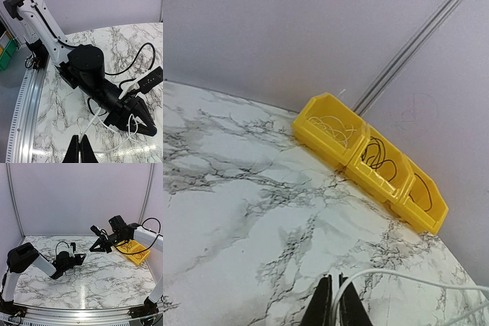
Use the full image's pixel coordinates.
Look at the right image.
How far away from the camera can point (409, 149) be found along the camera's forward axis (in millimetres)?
628

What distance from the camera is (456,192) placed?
1.774ft

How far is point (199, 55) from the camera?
1.054 feet

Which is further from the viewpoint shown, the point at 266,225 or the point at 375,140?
the point at 375,140

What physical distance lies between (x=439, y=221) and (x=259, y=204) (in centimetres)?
37.0

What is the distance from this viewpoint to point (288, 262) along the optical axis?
0.206 meters

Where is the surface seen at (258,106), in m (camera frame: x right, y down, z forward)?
(-0.131, -0.108, 0.422)

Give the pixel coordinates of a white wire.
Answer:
(331, 125)

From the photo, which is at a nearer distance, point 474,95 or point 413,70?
point 474,95

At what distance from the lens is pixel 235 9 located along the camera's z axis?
11.73 inches

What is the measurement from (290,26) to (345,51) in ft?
0.569

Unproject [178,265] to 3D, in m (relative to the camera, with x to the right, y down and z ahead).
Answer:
(-0.110, 0.075, 0.135)

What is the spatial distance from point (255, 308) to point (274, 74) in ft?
1.405

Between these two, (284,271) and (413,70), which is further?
(413,70)

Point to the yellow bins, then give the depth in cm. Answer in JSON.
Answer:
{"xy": [322, 146], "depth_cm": 39.6}

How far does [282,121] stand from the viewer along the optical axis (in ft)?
1.459

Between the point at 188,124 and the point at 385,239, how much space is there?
0.334 metres

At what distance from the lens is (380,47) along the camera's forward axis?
56.6 cm

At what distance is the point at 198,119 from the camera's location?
0.278 m
